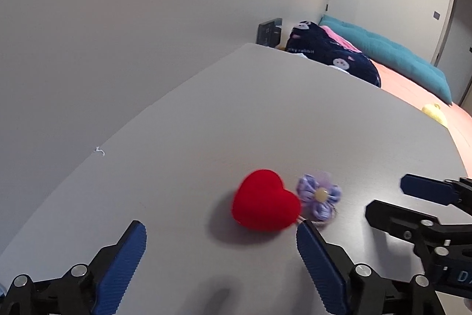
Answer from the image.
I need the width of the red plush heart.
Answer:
38 mm
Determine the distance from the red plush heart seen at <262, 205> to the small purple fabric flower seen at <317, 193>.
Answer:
52 mm
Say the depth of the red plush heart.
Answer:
144 mm
